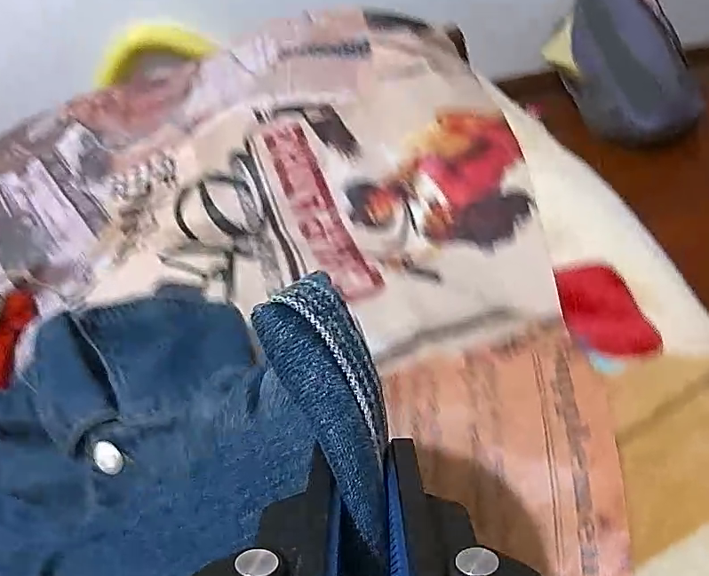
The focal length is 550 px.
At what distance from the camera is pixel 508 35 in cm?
133.4

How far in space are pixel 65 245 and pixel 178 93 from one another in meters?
0.25

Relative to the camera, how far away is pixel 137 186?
575 mm

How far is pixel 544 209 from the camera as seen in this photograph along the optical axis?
0.43 metres

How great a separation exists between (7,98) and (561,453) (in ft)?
5.35

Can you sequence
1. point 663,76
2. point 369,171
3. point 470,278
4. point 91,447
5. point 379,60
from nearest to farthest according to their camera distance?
point 91,447 → point 470,278 → point 369,171 → point 379,60 → point 663,76

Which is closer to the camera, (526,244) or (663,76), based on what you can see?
(526,244)

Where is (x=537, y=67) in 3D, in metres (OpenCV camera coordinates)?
(0.512, -0.628, 1.404)

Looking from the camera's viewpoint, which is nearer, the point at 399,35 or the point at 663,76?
the point at 399,35

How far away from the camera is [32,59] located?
1.22 meters

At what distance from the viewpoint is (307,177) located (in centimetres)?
48.6

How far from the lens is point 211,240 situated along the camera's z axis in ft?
1.49

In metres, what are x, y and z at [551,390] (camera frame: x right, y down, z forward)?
(0.105, 0.054, 0.276)

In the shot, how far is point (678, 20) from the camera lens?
4.221 ft

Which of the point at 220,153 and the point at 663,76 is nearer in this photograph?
the point at 220,153

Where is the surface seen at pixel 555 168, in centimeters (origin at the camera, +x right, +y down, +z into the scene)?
(18.0, -11.0, 46.3)

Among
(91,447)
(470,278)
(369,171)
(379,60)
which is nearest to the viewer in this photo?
(91,447)

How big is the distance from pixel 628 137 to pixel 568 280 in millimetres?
989

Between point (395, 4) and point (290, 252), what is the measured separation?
1114mm

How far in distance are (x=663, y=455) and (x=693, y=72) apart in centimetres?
161.8

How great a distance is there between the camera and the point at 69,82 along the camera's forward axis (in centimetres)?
128.9

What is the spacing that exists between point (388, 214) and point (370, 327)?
15.6cm

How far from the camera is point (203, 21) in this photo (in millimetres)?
1243
